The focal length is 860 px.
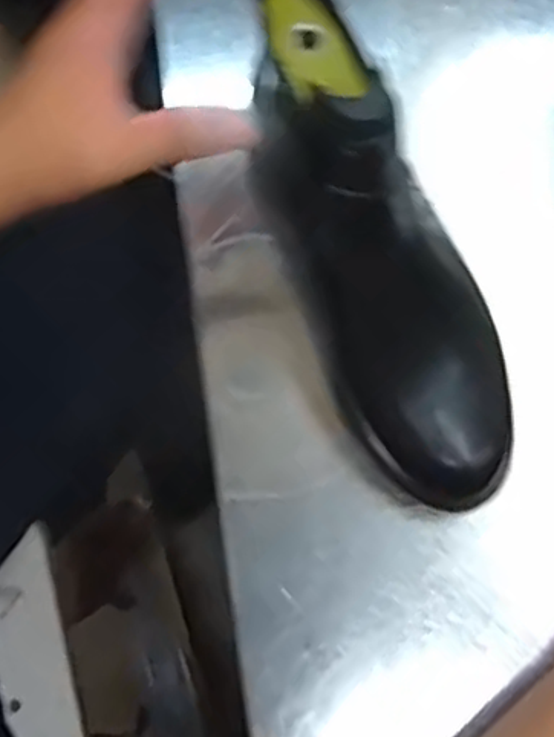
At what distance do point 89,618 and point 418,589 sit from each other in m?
0.50

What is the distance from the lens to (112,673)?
88.3 cm

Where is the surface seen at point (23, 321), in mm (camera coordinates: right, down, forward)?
(-148, -31, 535)

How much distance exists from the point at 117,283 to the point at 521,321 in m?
0.25

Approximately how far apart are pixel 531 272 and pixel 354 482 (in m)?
0.16

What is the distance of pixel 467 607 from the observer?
45.7 cm

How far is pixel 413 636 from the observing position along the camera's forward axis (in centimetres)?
45.6

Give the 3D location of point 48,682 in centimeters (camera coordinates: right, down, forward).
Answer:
(-14.0, 18.9, 61.5)

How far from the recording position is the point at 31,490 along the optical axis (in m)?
0.60

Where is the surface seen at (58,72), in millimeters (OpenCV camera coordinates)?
(-91, -123, 352)

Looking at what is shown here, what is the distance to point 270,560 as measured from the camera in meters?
0.47

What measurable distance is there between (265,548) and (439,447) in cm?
10.3

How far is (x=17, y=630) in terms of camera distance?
628mm

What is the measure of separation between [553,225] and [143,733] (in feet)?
2.03

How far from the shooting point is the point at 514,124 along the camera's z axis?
0.51 metres

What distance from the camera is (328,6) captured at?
37.5 cm

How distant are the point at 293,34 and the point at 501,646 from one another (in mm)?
314

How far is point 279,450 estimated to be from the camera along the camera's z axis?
1.573 ft
